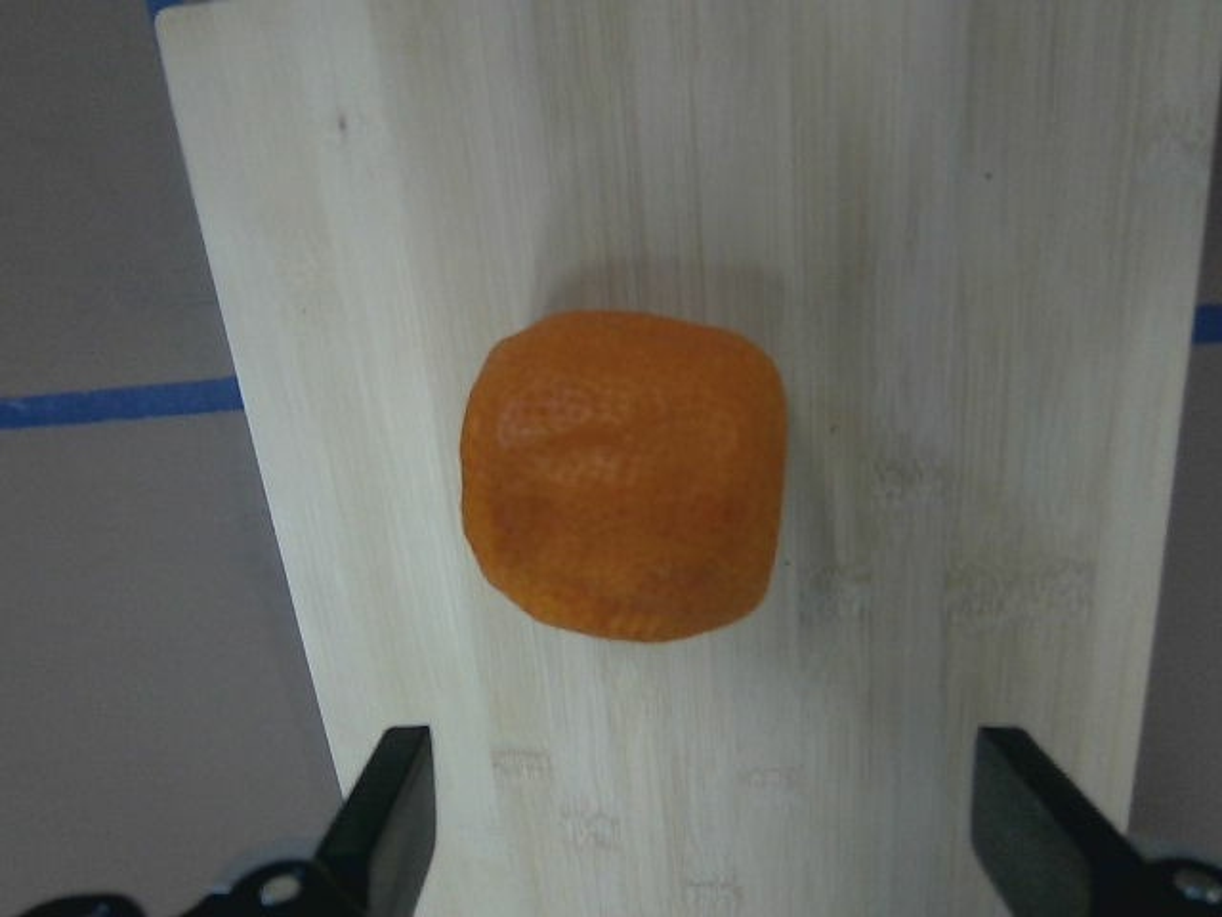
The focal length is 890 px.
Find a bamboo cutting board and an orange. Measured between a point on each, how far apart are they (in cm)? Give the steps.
Bamboo cutting board: at (936, 199), depth ≈ 20.4 cm
Orange: at (625, 430), depth ≈ 16.6 cm
Offset across the image ≈ 9.0 cm
Depth offset = 20.4 - 16.6 = 3.8 cm
Total distance = sqrt(offset across the image^2 + depth offset^2) = sqrt(9.0^2 + 3.8^2) = 9.8 cm
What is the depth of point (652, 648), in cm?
25.6
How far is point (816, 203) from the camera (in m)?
0.207
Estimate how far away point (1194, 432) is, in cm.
22.2
